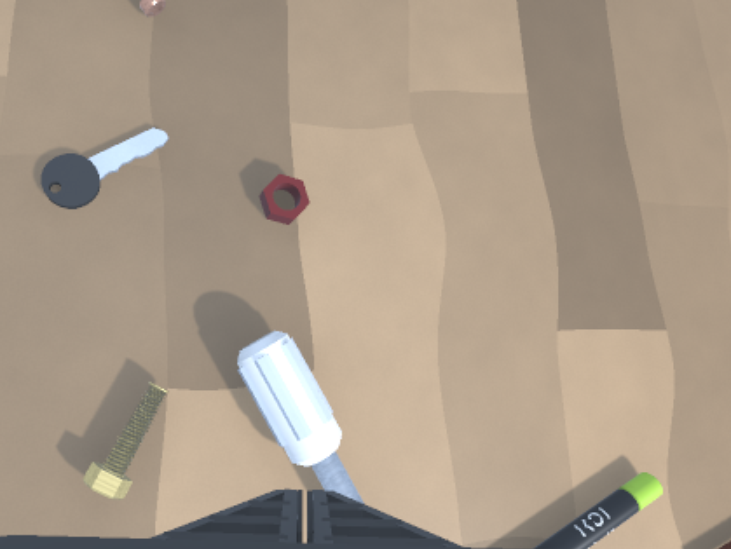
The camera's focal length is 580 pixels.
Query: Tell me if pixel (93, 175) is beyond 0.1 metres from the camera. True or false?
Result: true
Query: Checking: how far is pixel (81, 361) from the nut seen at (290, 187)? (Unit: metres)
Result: 0.098 metres
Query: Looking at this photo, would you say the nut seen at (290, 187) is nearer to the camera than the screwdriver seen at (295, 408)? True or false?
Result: false
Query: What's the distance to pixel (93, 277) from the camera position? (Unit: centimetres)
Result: 19.3 centimetres
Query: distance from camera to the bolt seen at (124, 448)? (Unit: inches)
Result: 7.1 inches
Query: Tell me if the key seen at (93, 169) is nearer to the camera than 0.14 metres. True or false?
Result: false
